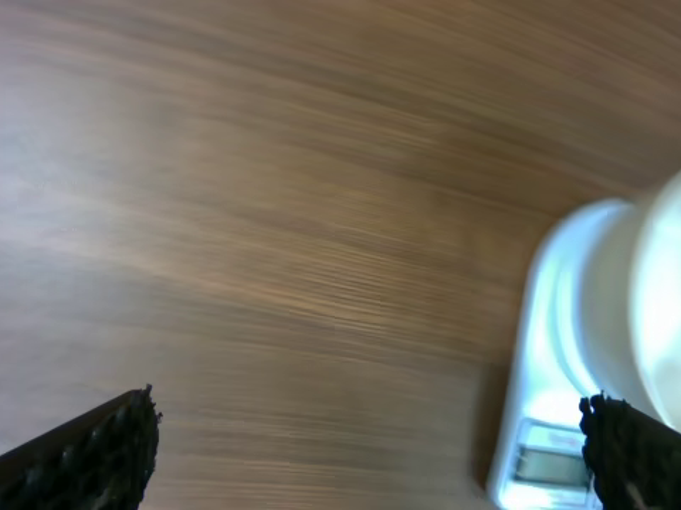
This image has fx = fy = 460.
Quick check: fingertips to the scale near <539, 479>, along the approach axis, how far? Tell me briefly. Answer: That'd be 131 millimeters.
Do we move right or left to line up with the scale near <539, 479>? Tell me briefly. Answer: I'd say right.
